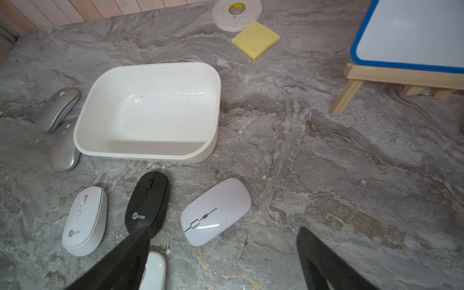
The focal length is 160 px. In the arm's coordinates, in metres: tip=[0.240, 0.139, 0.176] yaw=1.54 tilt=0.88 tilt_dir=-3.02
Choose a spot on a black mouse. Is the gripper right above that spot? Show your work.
Black mouse: pixel (148, 200)
Spot straight below the gripper: (242, 224)
Offset right in the image ≈ -0.144 m
Offset up in the image ≈ 0.031 m
Image right, in the arm's axes = (cos(yaw), sin(yaw)) = (cos(1.54), sin(1.54)) = (0.031, 1.000)
Image up, in the arm's axes = (-sin(yaw), cos(yaw)) = (-1.000, 0.031)
Move = offset right × image right + offset up × image up = -0.144 × (0.031, 1.000) + 0.031 × (-1.000, 0.031) = (-0.035, -0.143) m
Goal = tip + move = (0.240, 0.139) + (-0.035, -0.143) = (0.205, -0.004) m
Distance to move = √((-0.035)² + (-0.143)²) = 0.147 m
Lined up (within 0.02 m)? 0.147 ≥ 0.02, so no
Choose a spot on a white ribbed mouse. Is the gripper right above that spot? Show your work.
White ribbed mouse: pixel (85, 220)
Spot straight below the gripper: (242, 224)
Offset right in the image ≈ -0.248 m
Offset up in the image ≈ 0.002 m
Image right, in the arm's axes = (cos(yaw), sin(yaw)) = (cos(1.54), sin(1.54)) = (0.031, 1.000)
Image up, in the arm's axes = (-sin(yaw), cos(yaw)) = (-1.000, 0.031)
Move = offset right × image right + offset up × image up = -0.248 × (0.031, 1.000) + 0.002 × (-1.000, 0.031) = (-0.010, -0.248) m
Goal = tip + move = (0.240, 0.139) + (-0.010, -0.248) = (0.230, -0.109) m
Distance to move = √((-0.010)² + (-0.248)²) = 0.248 m
Lined up (within 0.02 m)? 0.248 ≥ 0.02, so no
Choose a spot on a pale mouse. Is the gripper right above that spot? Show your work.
Pale mouse: pixel (215, 211)
Spot straight below the gripper: (242, 224)
Offset right in the image ≈ -0.038 m
Offset up in the image ≈ 0.018 m
Image right, in the arm's axes = (cos(yaw), sin(yaw)) = (cos(1.54), sin(1.54)) = (0.031, 1.000)
Image up, in the arm's axes = (-sin(yaw), cos(yaw)) = (-1.000, 0.031)
Move = offset right × image right + offset up × image up = -0.038 × (0.031, 1.000) + 0.018 × (-1.000, 0.031) = (-0.019, -0.037) m
Goal = tip + move = (0.240, 0.139) + (-0.019, -0.037) = (0.221, 0.102) m
Distance to move = √((-0.019)² + (-0.037)²) = 0.042 m
Lined up (within 0.02 m)? 0.042 ≥ 0.02, so no
